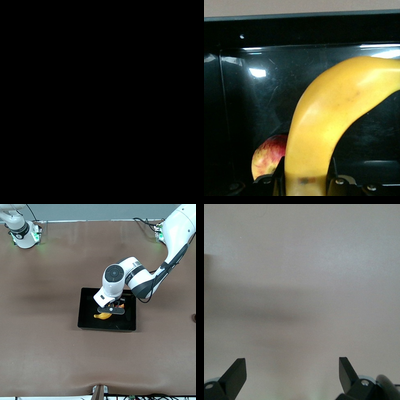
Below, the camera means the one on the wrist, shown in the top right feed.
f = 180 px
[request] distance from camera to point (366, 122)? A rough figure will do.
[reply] 0.26 metres or so.
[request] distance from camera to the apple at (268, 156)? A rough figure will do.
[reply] 0.21 metres or so.
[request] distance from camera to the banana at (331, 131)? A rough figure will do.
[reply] 0.11 metres or so.
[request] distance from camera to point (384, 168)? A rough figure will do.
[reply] 0.27 metres or so.
